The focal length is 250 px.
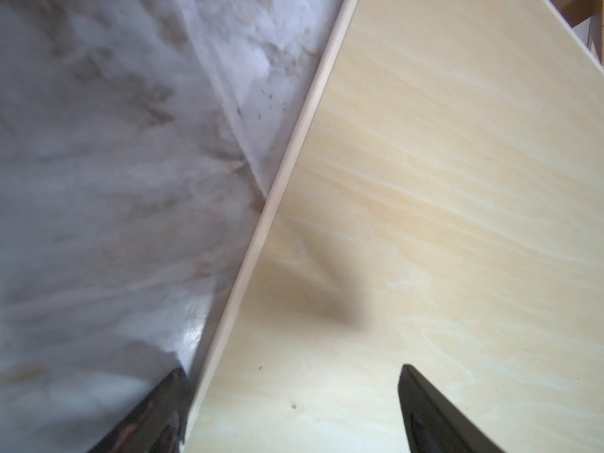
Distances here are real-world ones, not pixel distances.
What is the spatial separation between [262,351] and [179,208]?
0.207ft

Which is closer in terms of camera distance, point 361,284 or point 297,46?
point 297,46

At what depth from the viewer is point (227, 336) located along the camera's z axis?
0.097m

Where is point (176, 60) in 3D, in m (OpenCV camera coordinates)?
(-0.037, -0.046, 0.074)

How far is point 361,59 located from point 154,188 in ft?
0.295

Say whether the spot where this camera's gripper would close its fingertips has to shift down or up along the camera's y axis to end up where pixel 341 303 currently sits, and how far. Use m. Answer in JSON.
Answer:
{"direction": "up", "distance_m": 0.019}

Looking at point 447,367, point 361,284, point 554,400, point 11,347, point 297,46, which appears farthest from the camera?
point 554,400

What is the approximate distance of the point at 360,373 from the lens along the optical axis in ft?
0.413

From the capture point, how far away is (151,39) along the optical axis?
7.0 centimetres

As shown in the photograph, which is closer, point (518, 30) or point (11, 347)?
point (11, 347)

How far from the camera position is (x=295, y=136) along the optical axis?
0.098 meters

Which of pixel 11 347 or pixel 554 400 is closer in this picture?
pixel 11 347

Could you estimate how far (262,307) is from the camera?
0.333ft

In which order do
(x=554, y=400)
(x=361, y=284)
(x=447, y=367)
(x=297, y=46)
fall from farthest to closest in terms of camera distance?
(x=554, y=400)
(x=447, y=367)
(x=361, y=284)
(x=297, y=46)

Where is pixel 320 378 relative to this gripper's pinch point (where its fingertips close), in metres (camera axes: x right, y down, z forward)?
(0.011, 0.015, 0.025)

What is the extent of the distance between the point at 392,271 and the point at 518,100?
0.356 ft

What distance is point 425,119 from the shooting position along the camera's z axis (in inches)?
4.66

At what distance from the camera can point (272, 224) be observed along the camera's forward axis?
0.323ft

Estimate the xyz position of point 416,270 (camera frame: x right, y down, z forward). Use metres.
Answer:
(0.057, 0.021, 0.127)

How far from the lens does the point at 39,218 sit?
0.063 m

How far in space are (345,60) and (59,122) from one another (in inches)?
3.68

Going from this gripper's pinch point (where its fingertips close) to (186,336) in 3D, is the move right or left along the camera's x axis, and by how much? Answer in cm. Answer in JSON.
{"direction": "left", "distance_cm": 3.9}

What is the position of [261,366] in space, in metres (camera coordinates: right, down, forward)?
(-0.017, 0.055, 0.105)

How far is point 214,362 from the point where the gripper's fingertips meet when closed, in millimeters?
31

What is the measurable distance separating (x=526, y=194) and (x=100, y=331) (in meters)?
0.205

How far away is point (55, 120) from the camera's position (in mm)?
62

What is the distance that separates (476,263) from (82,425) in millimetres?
179
